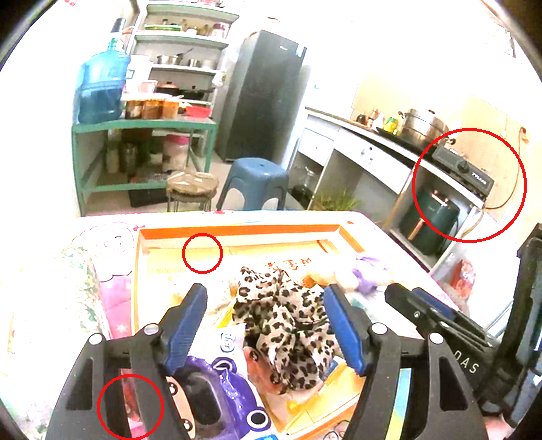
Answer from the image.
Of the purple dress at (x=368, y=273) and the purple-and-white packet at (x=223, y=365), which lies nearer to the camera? The purple-and-white packet
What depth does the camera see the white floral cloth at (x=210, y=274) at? 180mm
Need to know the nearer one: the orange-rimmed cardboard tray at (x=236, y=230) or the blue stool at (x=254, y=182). The orange-rimmed cardboard tray
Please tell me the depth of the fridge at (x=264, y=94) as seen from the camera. 1799mm
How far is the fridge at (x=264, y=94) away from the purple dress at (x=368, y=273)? 2150mm
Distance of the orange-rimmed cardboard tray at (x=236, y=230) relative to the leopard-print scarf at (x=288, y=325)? 151mm
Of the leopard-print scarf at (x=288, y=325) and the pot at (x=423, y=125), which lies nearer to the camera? The leopard-print scarf
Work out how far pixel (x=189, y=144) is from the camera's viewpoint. 1646mm
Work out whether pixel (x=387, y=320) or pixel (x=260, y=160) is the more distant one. Pixel (x=260, y=160)
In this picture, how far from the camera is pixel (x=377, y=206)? 1239mm
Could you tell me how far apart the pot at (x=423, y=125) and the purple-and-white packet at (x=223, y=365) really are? 1131mm
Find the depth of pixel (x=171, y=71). 1513mm
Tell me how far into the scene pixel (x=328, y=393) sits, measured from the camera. 136mm
